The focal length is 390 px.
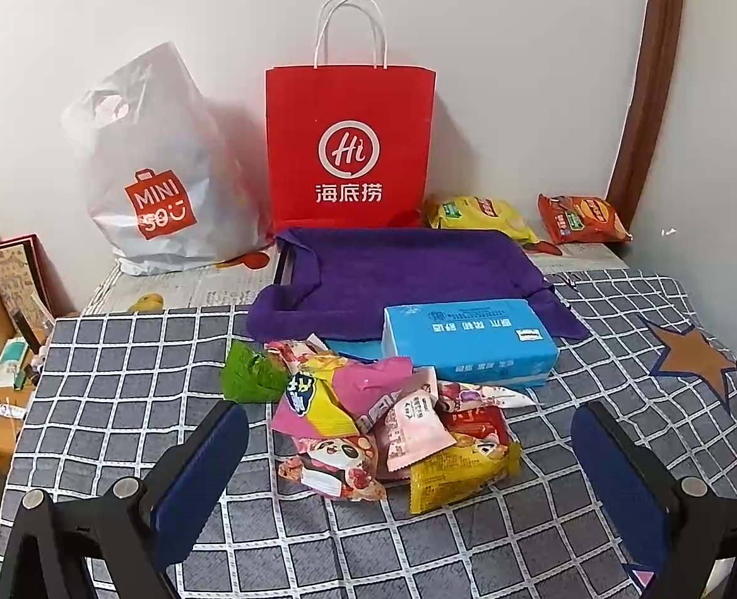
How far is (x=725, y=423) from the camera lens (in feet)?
0.939

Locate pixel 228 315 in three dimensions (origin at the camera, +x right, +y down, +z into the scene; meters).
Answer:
(-0.165, 0.019, 0.436)

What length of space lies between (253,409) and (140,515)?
11.43 inches

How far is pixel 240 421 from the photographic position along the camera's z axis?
10.3 cm

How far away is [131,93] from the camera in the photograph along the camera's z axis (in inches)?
13.42

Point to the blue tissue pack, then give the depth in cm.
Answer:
[469,341], 33.8 cm

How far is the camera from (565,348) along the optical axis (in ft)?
1.343

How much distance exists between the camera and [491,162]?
64.8cm

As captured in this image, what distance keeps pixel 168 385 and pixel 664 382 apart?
0.544 m

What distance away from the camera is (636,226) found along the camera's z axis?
67.5 centimetres

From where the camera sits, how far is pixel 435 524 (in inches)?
9.59

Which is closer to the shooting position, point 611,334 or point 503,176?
point 611,334

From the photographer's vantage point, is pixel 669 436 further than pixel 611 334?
No

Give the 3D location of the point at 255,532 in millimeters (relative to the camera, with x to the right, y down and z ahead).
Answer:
(-87, 168, 238)

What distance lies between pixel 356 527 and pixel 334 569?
37 mm

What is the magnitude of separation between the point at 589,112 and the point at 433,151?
1.076 feet

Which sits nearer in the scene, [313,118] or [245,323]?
[245,323]

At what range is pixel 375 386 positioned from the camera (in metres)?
0.278
